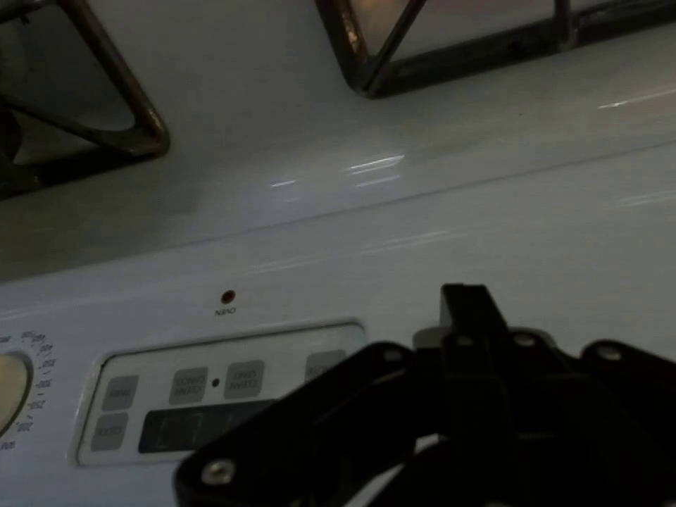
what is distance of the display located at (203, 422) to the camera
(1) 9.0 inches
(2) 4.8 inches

(1) 9.0 inches

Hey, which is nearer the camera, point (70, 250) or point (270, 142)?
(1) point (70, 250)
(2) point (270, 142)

(2) point (270, 142)

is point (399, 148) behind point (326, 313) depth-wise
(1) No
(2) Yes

(2) Yes

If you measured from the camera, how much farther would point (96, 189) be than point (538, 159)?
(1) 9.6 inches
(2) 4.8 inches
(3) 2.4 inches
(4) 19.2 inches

(2) 4.8 inches

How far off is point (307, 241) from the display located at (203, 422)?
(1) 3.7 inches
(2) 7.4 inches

(1) 3.7 inches

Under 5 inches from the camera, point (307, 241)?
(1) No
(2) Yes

(1) No

